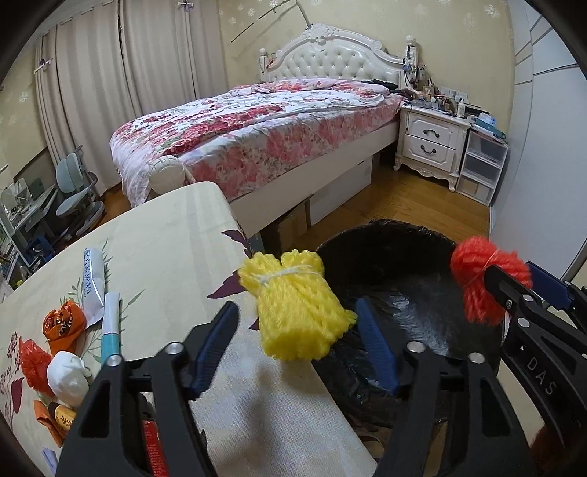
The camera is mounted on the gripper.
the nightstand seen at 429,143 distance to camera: 130.0 centimeters
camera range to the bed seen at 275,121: 68.5 centimeters
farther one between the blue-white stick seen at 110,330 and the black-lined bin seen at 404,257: the black-lined bin
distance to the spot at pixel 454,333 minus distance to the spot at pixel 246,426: 13.7 centimeters
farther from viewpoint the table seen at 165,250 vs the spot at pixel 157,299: the table seen at 165,250
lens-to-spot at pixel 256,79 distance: 240.8 centimeters
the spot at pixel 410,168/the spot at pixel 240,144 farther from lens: the spot at pixel 410,168
